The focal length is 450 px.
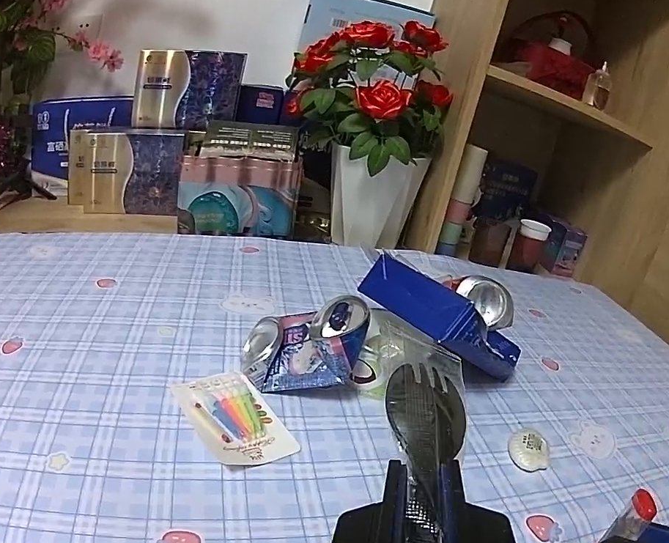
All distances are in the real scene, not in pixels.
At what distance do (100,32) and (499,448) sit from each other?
1.154 meters

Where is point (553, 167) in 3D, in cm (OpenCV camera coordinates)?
(55.6, -29.5, 106.8)

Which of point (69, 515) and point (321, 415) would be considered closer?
point (69, 515)

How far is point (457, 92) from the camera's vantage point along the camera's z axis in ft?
2.369

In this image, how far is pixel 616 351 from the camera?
1.892ft

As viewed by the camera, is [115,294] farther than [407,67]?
No

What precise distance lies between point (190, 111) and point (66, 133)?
1.040 ft

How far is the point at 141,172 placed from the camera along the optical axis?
0.819 m

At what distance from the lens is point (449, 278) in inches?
28.15

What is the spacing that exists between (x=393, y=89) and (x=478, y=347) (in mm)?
448

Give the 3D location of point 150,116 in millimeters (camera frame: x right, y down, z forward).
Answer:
(-373, -317, 815)

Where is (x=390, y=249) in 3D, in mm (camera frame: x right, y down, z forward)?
(96, -38, 778)

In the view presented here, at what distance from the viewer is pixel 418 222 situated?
2.714 feet

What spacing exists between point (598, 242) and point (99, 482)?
1000 mm

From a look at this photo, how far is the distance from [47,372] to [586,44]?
48.05 inches

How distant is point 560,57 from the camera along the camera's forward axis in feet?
2.752

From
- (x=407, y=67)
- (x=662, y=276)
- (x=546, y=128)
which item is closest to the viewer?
(x=407, y=67)

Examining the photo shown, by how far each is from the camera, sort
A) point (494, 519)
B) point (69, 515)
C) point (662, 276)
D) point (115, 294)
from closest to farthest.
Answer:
point (494, 519) → point (69, 515) → point (115, 294) → point (662, 276)

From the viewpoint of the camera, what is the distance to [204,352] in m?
0.418

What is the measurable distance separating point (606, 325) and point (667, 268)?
309 mm

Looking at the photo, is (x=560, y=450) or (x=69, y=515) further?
(x=560, y=450)

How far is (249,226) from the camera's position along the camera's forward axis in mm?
732

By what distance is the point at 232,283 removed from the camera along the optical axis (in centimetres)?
56.1
